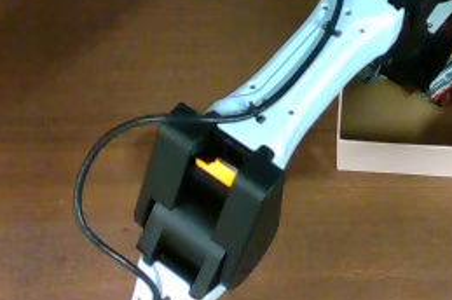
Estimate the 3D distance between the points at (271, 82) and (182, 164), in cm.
8.5
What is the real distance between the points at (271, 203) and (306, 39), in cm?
13.0
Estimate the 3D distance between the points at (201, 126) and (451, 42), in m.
0.348
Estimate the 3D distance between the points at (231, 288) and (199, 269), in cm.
2.7
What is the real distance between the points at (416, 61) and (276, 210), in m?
0.298
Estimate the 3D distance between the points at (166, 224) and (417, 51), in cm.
32.2
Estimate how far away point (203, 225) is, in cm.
56.9
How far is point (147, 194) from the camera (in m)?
0.571
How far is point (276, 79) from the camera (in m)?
0.571
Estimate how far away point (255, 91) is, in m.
0.565
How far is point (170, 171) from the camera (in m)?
0.552
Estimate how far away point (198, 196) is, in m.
0.578
